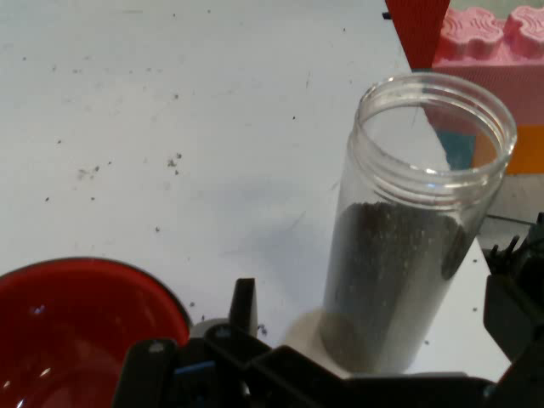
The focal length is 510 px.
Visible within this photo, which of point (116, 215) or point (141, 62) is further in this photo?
point (141, 62)

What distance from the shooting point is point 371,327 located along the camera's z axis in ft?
0.90

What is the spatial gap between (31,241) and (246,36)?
322 millimetres

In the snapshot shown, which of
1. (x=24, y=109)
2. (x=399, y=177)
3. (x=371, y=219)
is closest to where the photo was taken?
(x=399, y=177)

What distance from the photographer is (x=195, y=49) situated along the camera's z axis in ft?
1.84

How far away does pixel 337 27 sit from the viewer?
1.928ft

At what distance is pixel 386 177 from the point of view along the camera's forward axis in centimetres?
19.4

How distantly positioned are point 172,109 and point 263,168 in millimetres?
120

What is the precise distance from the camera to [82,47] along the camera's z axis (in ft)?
1.85

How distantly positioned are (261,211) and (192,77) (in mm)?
193

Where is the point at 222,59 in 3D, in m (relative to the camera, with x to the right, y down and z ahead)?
(-0.053, -0.153, 0.548)

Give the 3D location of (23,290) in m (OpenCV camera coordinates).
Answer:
(-0.143, 0.050, 0.299)

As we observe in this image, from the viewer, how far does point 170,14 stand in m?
0.61

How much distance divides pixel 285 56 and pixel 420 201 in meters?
0.39

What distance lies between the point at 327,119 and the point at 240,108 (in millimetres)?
84

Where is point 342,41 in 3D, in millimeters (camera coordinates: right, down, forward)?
(78, -180, 570)

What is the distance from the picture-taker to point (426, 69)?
0.96 m

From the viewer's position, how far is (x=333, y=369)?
1.067ft

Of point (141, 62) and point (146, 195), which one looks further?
point (141, 62)

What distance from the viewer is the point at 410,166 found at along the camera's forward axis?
18.4 cm

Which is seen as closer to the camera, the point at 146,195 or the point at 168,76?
the point at 146,195

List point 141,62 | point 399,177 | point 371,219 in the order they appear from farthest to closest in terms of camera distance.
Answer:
point 141,62 → point 371,219 → point 399,177

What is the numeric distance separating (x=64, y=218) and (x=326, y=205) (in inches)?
8.18
